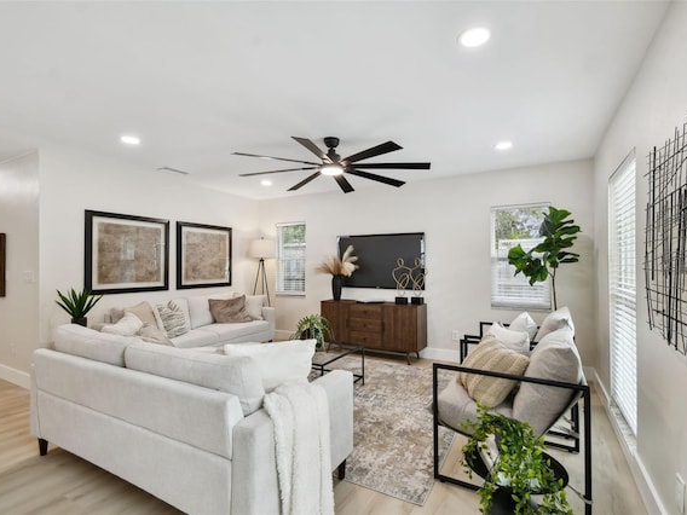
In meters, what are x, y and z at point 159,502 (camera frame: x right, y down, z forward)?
(-1.05, 1.41, 2.06)

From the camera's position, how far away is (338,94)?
8.46 ft

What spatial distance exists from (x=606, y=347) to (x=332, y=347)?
11.4 ft

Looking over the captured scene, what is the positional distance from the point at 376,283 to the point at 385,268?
0.88ft

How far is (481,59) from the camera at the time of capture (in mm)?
2123

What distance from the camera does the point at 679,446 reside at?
1.54 m

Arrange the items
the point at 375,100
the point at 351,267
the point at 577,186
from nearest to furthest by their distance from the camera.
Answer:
the point at 375,100
the point at 577,186
the point at 351,267

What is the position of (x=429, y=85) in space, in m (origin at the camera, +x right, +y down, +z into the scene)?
(0.61, -1.20, 2.43)

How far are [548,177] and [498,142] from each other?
124 cm

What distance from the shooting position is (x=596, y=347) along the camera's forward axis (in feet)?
12.9

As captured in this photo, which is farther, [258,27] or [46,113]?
[46,113]

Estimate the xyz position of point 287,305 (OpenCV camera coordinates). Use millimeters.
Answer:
(-995, 858, 6353)

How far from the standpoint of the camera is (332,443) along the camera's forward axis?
2.05m

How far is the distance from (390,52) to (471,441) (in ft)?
7.20

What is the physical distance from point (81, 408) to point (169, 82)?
218cm

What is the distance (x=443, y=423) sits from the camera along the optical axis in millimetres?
2214

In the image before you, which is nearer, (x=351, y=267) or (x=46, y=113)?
(x=46, y=113)

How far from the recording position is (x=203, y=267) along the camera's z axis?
547 centimetres

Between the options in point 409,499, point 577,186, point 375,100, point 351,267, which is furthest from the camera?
point 351,267

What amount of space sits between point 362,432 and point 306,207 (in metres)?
4.11

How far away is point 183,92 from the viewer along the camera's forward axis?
260 cm

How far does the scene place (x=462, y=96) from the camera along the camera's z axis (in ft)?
8.48

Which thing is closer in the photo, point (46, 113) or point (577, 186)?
point (46, 113)
